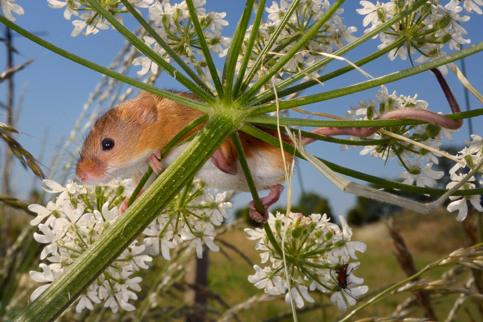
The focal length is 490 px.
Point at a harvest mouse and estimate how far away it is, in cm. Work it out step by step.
Pixel: (223, 170)
Edges: (81, 153), (460, 124)
Size in pixels = sqrt((460 - 81)^2 + (153 - 124)^2) = 380 px
Real size ≈ 10.3 cm
Depth = focal length * real size / size in pixels = 490 * 10.3 / 380 = 13.3 cm
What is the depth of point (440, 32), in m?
0.131
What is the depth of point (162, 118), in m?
0.138
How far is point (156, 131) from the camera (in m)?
0.135
